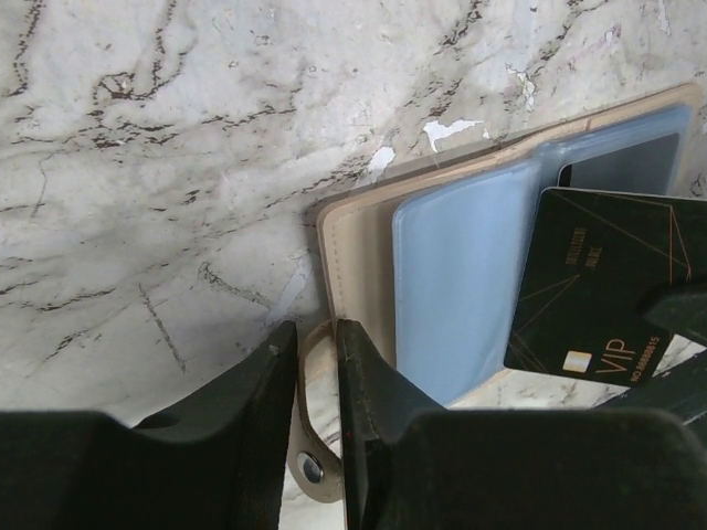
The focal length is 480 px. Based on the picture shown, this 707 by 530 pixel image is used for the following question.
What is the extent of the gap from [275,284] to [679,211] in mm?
123

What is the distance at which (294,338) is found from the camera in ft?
0.415

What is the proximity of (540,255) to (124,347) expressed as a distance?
5.33 inches

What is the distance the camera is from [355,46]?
12.0 cm

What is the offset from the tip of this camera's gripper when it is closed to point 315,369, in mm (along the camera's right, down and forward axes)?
(-2, 15, 12)

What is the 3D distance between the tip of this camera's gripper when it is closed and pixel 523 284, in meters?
0.078

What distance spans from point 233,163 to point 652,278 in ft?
0.450

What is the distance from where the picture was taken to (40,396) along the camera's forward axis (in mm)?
124

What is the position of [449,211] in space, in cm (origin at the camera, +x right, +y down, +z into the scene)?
(2.8, -1.6, 14.2)

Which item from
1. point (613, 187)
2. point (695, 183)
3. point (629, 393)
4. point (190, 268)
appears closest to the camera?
point (190, 268)

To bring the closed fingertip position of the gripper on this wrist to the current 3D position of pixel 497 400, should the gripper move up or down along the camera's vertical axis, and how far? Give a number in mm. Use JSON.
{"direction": "down", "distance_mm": 42}

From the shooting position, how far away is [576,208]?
0.508 ft

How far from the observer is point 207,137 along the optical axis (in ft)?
0.374

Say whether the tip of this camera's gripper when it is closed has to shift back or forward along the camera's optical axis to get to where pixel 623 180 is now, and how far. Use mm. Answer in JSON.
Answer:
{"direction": "forward", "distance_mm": 25}

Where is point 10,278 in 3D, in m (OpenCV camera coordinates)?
(-0.080, 0.003, 0.108)

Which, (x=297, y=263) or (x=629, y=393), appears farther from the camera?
(x=629, y=393)

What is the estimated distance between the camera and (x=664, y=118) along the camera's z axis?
0.565 feet

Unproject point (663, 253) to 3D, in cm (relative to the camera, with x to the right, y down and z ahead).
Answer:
(9.8, -0.4, 15.3)

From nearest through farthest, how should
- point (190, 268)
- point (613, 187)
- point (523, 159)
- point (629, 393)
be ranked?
point (190, 268), point (523, 159), point (613, 187), point (629, 393)

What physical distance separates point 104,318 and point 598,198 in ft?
0.487

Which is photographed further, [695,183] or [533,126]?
[695,183]

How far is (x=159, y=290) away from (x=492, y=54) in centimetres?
11.4

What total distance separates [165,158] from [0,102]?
0.108 feet

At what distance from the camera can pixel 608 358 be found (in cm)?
18.1

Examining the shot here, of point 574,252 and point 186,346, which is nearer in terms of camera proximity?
point 186,346

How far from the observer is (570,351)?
18.4cm

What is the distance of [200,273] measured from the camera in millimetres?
129
